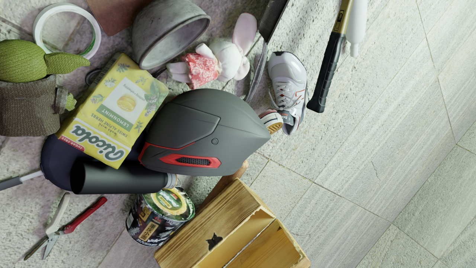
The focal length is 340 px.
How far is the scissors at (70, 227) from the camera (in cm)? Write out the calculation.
Edge pixels: (42, 258), (106, 198)
Actual size across the view ≈ 18.0 cm
Size in pixels = √((106 - 42)² + (258 - 198)²) = 88 px
Depth = focal length × actual size / size in pixels = 340 × 18.0 / 88 = 69.5 cm
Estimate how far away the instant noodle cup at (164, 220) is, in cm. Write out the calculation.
Edge pixels: (130, 235), (183, 188)
Actual size across the view ≈ 16.3 cm
Size in pixels = √((183 - 130)² + (235 - 188)²) = 71 px
Depth = focal length × actual size / size in pixels = 340 × 16.3 / 71 = 78.1 cm
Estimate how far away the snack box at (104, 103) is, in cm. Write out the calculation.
Edge pixels: (146, 70), (84, 153)
Actual size across the view ≈ 18.1 cm
Size in pixels = √((146 - 84)² + (153 - 70)²) = 104 px
Depth = focal length × actual size / size in pixels = 340 × 18.1 / 104 = 59.2 cm
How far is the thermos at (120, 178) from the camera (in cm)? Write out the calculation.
Edge pixels: (70, 176), (176, 176)
Actual size across the view ≈ 21.6 cm
Size in pixels = 176 - 70 = 106 px
Depth = focal length × actual size / size in pixels = 340 × 21.6 / 106 = 69.3 cm
